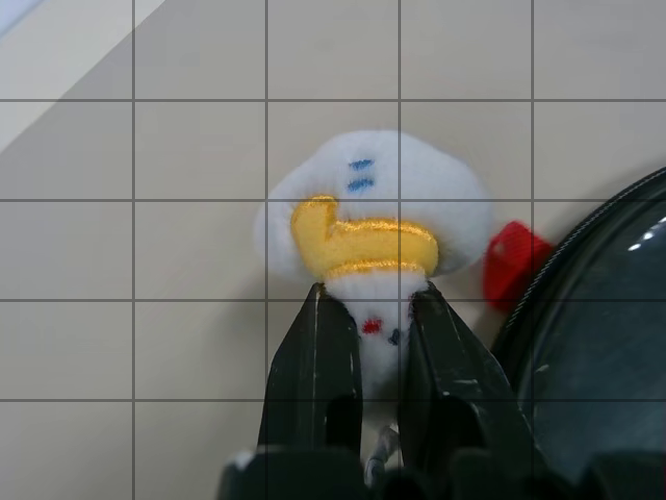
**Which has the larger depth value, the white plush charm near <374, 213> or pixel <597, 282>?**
Pixel <597, 282>.

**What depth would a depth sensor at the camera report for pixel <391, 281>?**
About 2.9in.

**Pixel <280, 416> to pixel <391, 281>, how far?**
About 1.2in.

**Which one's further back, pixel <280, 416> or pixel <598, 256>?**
Pixel <598, 256>.

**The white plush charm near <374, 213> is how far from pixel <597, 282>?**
About 3.0in.

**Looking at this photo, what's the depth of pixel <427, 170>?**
About 3.3in.

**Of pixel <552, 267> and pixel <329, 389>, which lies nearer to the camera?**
Pixel <329, 389>.

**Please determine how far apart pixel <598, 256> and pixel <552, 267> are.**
About 0.5in.

